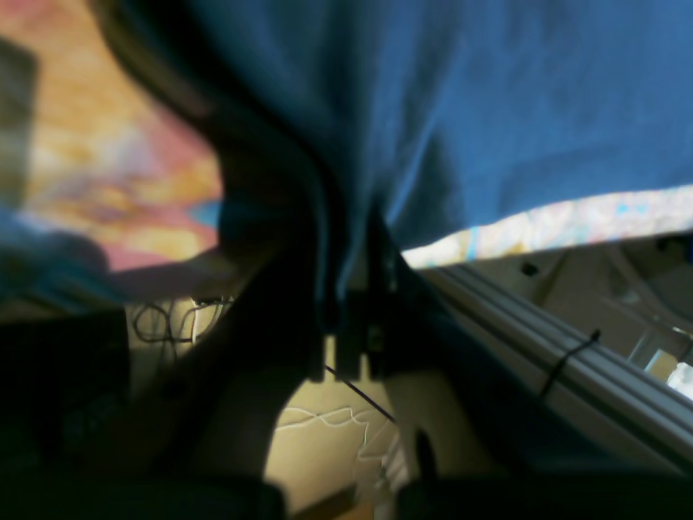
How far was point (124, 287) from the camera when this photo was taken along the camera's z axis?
0.090 meters

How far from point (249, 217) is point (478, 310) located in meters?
0.274

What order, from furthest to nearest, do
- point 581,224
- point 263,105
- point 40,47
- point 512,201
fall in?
point 581,224 → point 512,201 → point 263,105 → point 40,47

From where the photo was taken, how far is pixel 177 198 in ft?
0.280

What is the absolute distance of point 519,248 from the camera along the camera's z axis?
0.617ft

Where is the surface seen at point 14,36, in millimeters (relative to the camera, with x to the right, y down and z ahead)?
(-51, -34, 60)

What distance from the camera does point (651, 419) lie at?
23.6cm

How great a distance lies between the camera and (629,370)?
27.7 centimetres

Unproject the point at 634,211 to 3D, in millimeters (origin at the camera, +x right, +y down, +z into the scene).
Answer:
(185, -31, 251)

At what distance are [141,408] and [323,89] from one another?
7.3cm

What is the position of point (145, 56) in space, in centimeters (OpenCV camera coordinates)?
(-3.6, -3.6, 7.0)

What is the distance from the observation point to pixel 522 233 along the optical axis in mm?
179

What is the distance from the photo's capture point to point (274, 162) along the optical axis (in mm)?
93

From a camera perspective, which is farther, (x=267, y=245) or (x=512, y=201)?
(x=512, y=201)

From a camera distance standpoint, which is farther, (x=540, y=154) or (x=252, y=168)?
(x=540, y=154)

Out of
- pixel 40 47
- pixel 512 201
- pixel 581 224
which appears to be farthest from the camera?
pixel 581 224

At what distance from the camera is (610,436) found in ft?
0.818

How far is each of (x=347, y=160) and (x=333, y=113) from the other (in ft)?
0.040

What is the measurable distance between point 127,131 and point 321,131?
0.041m

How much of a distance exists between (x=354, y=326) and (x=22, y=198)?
0.072 metres

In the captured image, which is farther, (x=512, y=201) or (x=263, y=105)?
(x=512, y=201)

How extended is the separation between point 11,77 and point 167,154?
1.01 inches

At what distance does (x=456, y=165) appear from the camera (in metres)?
0.128
